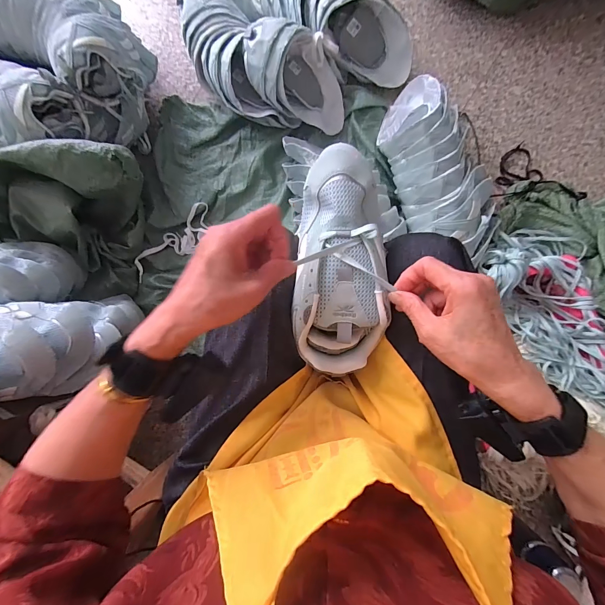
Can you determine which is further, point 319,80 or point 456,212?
point 319,80

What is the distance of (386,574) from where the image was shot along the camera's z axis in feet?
0.669

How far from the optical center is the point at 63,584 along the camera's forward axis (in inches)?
8.43

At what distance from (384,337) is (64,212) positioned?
2.349ft

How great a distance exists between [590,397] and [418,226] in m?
0.476

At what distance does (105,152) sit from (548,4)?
115.0 centimetres

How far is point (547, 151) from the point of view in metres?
0.810

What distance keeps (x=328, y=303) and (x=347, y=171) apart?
0.465ft

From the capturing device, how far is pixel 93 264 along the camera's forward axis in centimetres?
76.0

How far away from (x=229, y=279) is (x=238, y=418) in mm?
178

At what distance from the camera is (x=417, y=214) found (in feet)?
2.269

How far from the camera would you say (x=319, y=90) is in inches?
31.16

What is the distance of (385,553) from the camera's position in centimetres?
21.4

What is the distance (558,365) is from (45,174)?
1.102 metres

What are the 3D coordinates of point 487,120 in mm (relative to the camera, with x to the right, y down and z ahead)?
(474, -467, 826)

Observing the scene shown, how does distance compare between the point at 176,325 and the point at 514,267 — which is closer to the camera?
the point at 176,325

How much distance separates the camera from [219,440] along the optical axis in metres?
0.355

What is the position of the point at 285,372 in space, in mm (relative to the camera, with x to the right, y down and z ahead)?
(-21, 84, 376)

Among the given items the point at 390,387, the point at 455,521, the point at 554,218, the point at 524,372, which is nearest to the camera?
the point at 455,521

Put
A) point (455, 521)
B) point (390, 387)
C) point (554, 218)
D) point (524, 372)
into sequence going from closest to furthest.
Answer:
point (455, 521) → point (524, 372) → point (390, 387) → point (554, 218)

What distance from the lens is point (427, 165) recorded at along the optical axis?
0.673 metres

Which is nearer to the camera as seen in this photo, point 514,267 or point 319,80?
point 514,267

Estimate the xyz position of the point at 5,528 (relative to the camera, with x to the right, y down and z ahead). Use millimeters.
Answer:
(-216, 164, 226)
